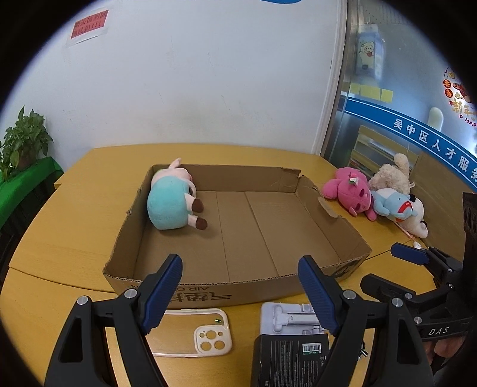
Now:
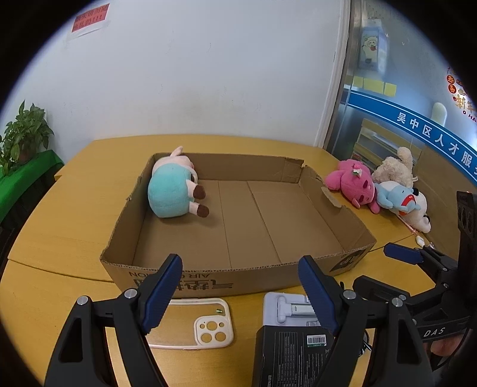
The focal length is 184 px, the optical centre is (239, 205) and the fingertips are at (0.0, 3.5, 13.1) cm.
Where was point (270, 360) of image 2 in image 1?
[267, 367]
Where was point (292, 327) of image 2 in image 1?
[288, 336]
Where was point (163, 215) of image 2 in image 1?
[163, 228]
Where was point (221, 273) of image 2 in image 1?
[220, 286]
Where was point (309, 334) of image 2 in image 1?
[304, 343]
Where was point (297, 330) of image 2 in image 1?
[293, 339]
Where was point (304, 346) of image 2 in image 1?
[299, 354]
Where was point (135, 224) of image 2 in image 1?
[135, 236]
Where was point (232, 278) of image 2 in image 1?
[230, 290]
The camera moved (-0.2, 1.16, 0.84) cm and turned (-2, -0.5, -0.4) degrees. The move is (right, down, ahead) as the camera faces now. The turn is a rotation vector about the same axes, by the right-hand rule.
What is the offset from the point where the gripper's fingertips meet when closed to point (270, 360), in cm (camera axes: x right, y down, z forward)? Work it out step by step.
In image 1: (267, 367)
Lens distortion: too large to triangulate
Depth by eye: about 14.5 cm
Right of the camera: about 3.4 cm
Down from the camera: about 17.0 cm
Offset = (right, down, depth) - fingertips = (3.4, 17.0, 14.5) - (0.0, 3.5, 13.1) = (3.4, 13.5, 1.4) cm
Would the fingertips close on that exact spot? no
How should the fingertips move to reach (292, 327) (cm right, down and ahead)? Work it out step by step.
In image 1: (288, 336)
Lens distortion: too large to triangulate
Depth by eye: about 18.2 cm
Right of the camera: about 6.5 cm
Down from the camera: about 15.0 cm
Offset = (right, down, depth) - fingertips = (6.5, 15.0, 18.2) - (0.0, 3.5, 13.1) = (6.5, 11.5, 5.1) cm
Would the fingertips close on that exact spot? no
